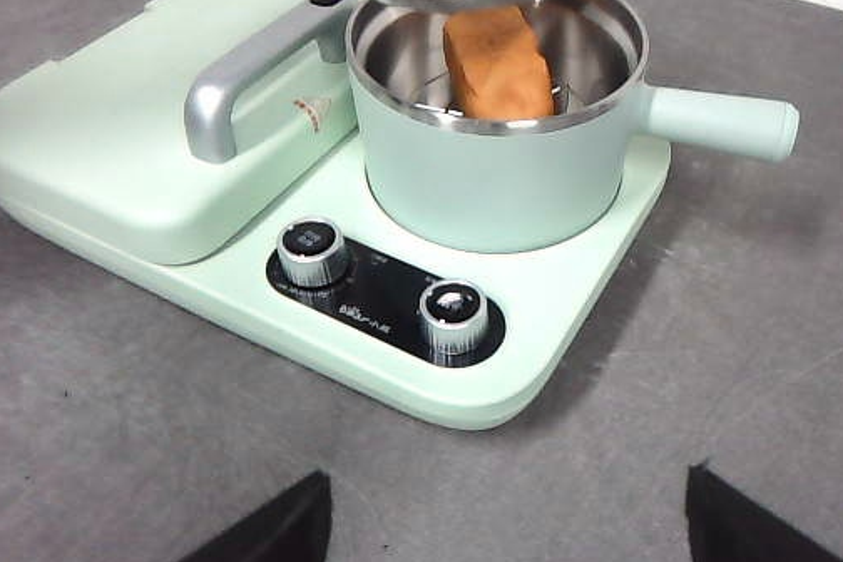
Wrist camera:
<question>Trimming the picture strip by strip from its top, does the orange-brown potato survive longer than the steamer?</question>
<answer>no</answer>
<question>Suppose the wrist-camera picture is spun 180 degrees. Of the orange-brown potato or the steamer, which ends up closer to the image's top?</question>
<answer>the steamer</answer>
